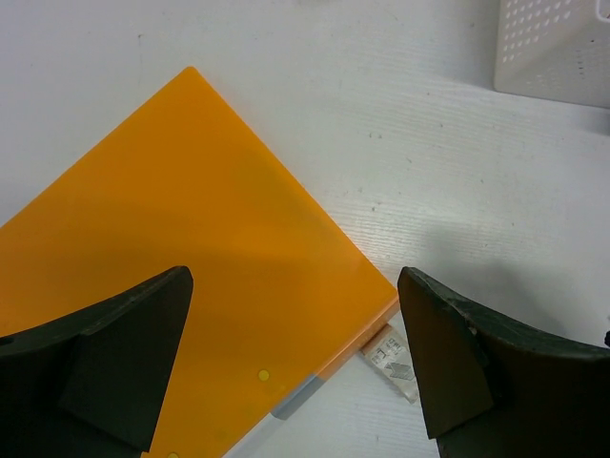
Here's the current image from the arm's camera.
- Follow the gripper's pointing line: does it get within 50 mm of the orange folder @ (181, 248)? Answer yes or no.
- No.
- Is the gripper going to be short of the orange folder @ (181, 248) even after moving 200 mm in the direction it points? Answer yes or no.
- No.
